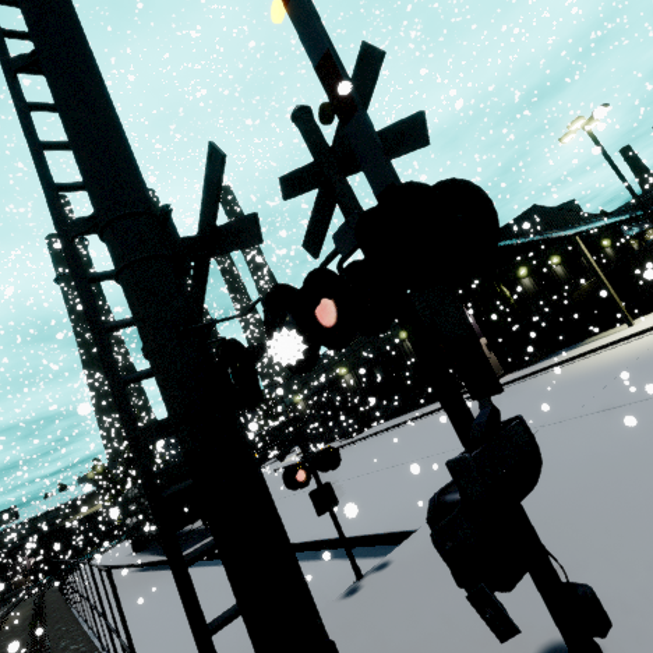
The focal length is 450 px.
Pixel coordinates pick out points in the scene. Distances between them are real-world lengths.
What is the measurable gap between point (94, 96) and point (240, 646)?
8457 mm

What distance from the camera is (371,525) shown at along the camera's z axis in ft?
33.8

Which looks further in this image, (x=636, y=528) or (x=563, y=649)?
(x=636, y=528)

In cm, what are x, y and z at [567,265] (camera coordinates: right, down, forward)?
(1857, -478, 3416)

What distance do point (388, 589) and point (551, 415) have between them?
9013 mm

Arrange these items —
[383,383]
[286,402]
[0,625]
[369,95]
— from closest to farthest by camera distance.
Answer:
[369,95]
[0,625]
[383,383]
[286,402]

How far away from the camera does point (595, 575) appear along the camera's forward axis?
15.4ft

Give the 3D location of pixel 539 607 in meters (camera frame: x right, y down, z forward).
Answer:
(2.11, 2.77, 4.64)

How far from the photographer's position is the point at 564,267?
111 feet

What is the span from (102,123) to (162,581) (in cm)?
2001

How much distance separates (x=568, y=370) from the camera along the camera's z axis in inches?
797

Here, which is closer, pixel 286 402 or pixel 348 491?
pixel 348 491

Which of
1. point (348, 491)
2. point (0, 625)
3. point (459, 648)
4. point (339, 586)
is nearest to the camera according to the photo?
point (459, 648)

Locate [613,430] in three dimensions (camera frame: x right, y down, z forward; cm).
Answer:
(548, 196, 869)

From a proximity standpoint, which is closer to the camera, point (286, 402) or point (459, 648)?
point (459, 648)

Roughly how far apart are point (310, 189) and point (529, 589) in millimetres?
4846

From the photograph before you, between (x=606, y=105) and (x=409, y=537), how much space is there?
2170 centimetres

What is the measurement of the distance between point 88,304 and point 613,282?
3355 cm

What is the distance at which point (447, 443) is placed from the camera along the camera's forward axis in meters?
17.3

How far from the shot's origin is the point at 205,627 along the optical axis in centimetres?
324

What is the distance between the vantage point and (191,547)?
20.6 m

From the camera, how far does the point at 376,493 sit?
43.6ft

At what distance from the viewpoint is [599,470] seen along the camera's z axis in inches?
283
